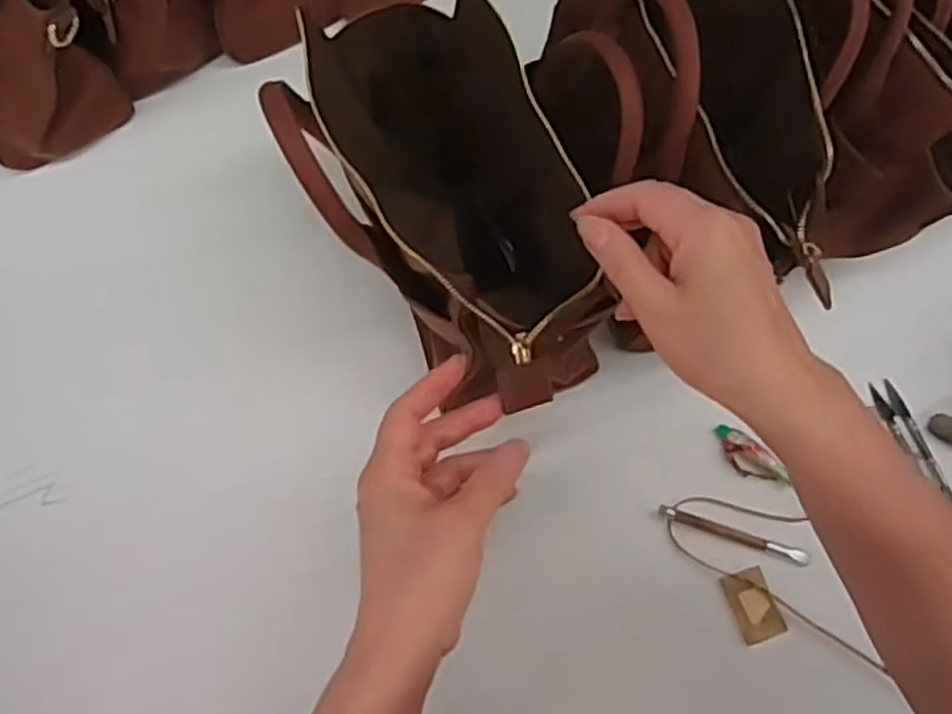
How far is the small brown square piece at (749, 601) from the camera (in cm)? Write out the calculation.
Edge pixels: (736, 572), (769, 640)
Actual span ≈ 5.2 cm
Apparent span = √((769 - 736)² + (640 - 572)²) = 76 px
Focal length ≈ 780 px
Distance = focal length · actual span / apparent span = 780 · 5.2 / 76 = 53.4 cm
